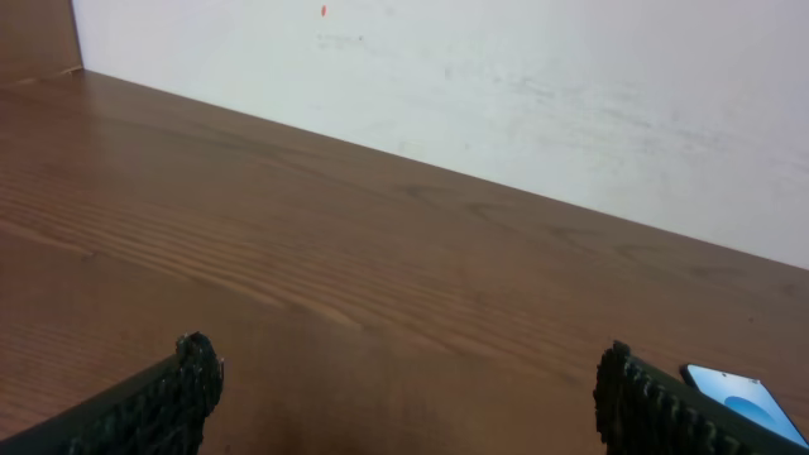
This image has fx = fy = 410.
need to line the fingers up with the phone at 740,392, which way, left or right?
right
Project the fingertip-to-phone at 740,392 vector onto the approach axis: how long is it in inches? A rough figure will do. Number only.
7
Identify whether the end effector should move up or down in the wrist image to point at the phone at 740,392.
down
